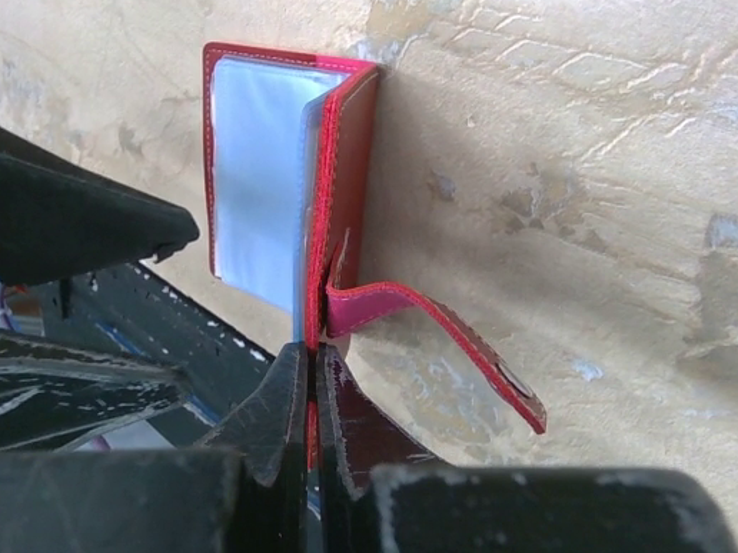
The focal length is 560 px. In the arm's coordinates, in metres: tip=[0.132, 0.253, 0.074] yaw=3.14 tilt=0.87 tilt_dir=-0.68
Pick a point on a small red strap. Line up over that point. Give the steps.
Small red strap: pixel (356, 306)
Going straight down, the gripper lands at: (441, 293)
Error right in the image ≈ 0.013 m (measured parallel to the ground, though from here the point appears left of the landing spot)
Error up in the image ≈ 0.018 m (measured parallel to the ground, though from here the point appears below the landing spot)
Image right, in the arm's axes = (cos(yaw), sin(yaw)) = (cos(3.14), sin(3.14)) = (-1.000, 0.002)
Image up, in the arm's axes = (-sin(yaw), cos(yaw)) = (-0.002, -1.000)
Move = error right × image right + error up × image up = 0.013 × (-1.000, 0.002) + 0.018 × (-0.002, -1.000) = (-0.013, -0.018) m
Target = tip + move = (0.132, 0.253) + (-0.013, -0.018) = (0.119, 0.235) m
Length of the move = √((-0.013)² + (-0.018)²) = 0.022 m
Already lined up (within 0.02 m)? 0.022 ≥ 0.02, so no
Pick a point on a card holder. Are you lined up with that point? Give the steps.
Card holder: pixel (286, 116)
Going straight down, the gripper lands at: (441, 293)
Error right in the image ≈ -0.062 m
Error up in the image ≈ 0.056 m
Image right, in the arm's axes = (cos(yaw), sin(yaw)) = (cos(3.14), sin(3.14)) = (-1.000, 0.002)
Image up, in the arm's axes = (-sin(yaw), cos(yaw)) = (-0.002, -1.000)
Move = error right × image right + error up × image up = -0.062 × (-1.000, 0.002) + 0.056 × (-0.002, -1.000) = (0.062, -0.056) m
Target = tip + move = (0.132, 0.253) + (0.062, -0.056) = (0.194, 0.197) m
Length of the move = √(0.062² + (-0.056)²) = 0.084 m
Lined up (within 0.02 m)? 0.084 ≥ 0.02, so no
